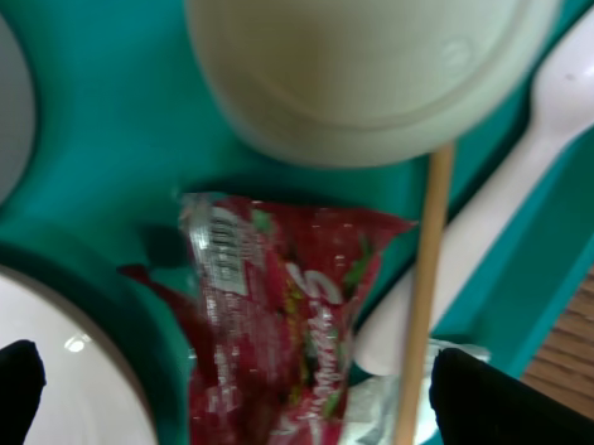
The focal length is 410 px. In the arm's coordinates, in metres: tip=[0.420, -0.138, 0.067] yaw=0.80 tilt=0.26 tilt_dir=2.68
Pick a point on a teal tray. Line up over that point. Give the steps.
Teal tray: pixel (138, 143)
Going straight down, the gripper lands at: (247, 288)
Gap right in the image ≈ -0.042 m
Gap up in the image ≈ 0.049 m
Image right, in the arm's axes = (cos(yaw), sin(yaw)) = (cos(0.80), sin(0.80)) = (0.697, 0.717)
Image up, in the arm's axes = (-sin(yaw), cos(yaw)) = (-0.717, 0.697)
Move = gap right · image right + gap up · image up = -0.042 · (0.697, 0.717) + 0.049 · (-0.717, 0.697) = (-0.064, 0.004) m
Goal = tip + move = (0.420, -0.138) + (-0.064, 0.004) = (0.356, -0.134) m
Distance to move = √((-0.064)² + 0.004²) = 0.064 m
Lined up already (within 0.02 m)? 0.064 ≥ 0.02, so no
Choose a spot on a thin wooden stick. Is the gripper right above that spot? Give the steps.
Thin wooden stick: pixel (440, 173)
Going straight down, the gripper lands at: (247, 288)
Gap right in the image ≈ 0.062 m
Gap up in the image ≈ 0.041 m
Image right, in the arm's axes = (cos(yaw), sin(yaw)) = (cos(0.80), sin(0.80)) = (0.697, 0.717)
Image up, in the arm's axes = (-sin(yaw), cos(yaw)) = (-0.717, 0.697)
Move = gap right · image right + gap up · image up = 0.062 · (0.697, 0.717) + 0.041 · (-0.717, 0.697) = (0.014, 0.073) m
Goal = tip + move = (0.420, -0.138) + (0.014, 0.073) = (0.434, -0.065) m
Distance to move = √(0.014² + 0.073²) = 0.074 m
Lined up (within 0.02 m)? 0.074 ≥ 0.02, so no
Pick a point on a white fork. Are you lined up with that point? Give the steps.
White fork: pixel (585, 78)
Going straight down, the gripper lands at: (247, 288)
Gap right in the image ≈ 0.104 m
Gap up in the image ≈ 0.071 m
Image right, in the arm's axes = (cos(yaw), sin(yaw)) = (cos(0.80), sin(0.80)) = (0.697, 0.717)
Image up, in the arm's axes = (-sin(yaw), cos(yaw)) = (-0.717, 0.697)
Move = gap right · image right + gap up · image up = 0.104 · (0.697, 0.717) + 0.071 · (-0.717, 0.697) = (0.022, 0.124) m
Goal = tip + move = (0.420, -0.138) + (0.022, 0.124) = (0.442, -0.014) m
Distance to move = √(0.022² + 0.124²) = 0.126 m
Lined up (within 0.02 m)? 0.126 ≥ 0.02, so no
